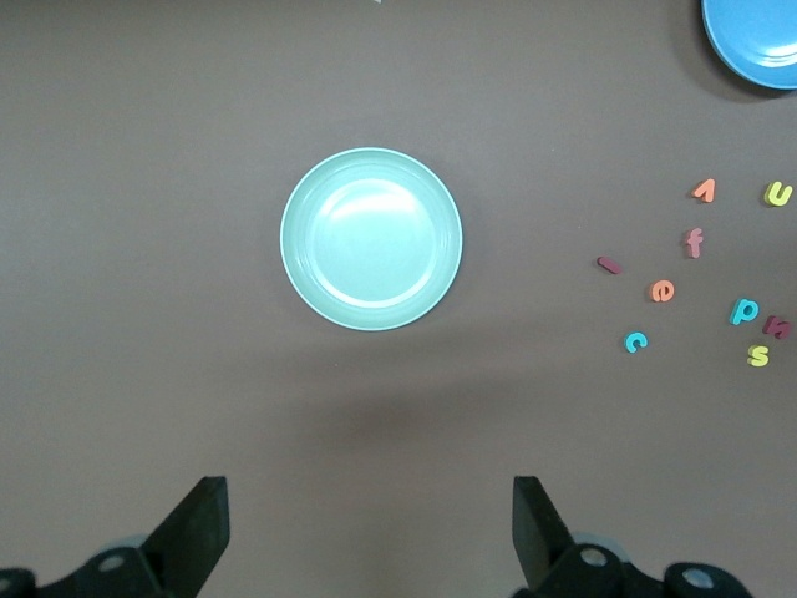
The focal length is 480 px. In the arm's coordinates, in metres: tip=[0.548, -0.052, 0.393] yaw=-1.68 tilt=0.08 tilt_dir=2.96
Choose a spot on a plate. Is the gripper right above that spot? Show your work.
Plate: pixel (371, 227)
Spot straight below the gripper: (395, 303)
Offset right in the image ≈ -0.024 m
Offset up in the image ≈ 0.086 m
Image right, in the arm's axes = (cos(yaw), sin(yaw)) = (cos(-1.68), sin(-1.68)) = (-0.109, -0.994)
Image up, in the arm's axes = (-sin(yaw), cos(yaw)) = (0.994, -0.109)
Move = offset right · image right + offset up · image up = -0.024 · (-0.109, -0.994) + 0.086 · (0.994, -0.109) = (0.088, 0.014) m
Goal = tip + move = (0.548, -0.052) + (0.088, 0.014) = (0.636, -0.038) m
Distance to move = √(0.088² + 0.014²) = 0.089 m
Lined up (within 0.02 m)? 0.089 ≥ 0.02, so no
